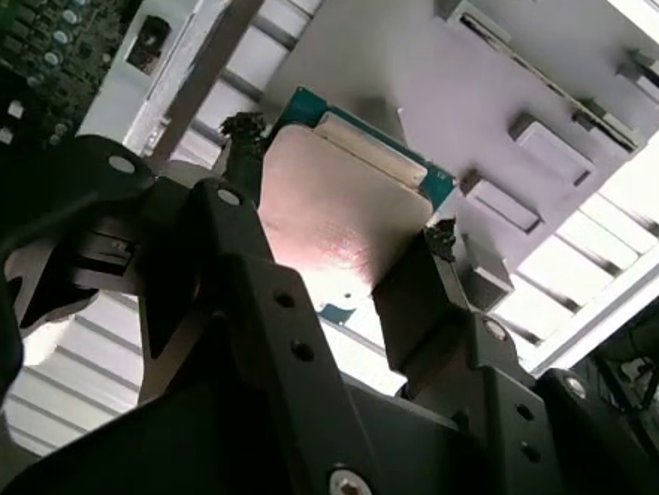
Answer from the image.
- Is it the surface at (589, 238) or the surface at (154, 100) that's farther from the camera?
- the surface at (589, 238)
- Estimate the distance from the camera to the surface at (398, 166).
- 13.9 centimeters
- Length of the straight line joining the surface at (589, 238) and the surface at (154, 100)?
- 32.9 centimeters
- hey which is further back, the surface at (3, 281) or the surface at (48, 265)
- the surface at (48, 265)
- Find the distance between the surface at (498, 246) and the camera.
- 42.9 centimeters
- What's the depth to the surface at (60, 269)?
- 9.8 centimeters
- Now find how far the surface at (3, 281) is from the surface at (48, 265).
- 2.6 centimeters
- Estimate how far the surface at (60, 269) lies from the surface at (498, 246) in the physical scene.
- 37.0 centimeters
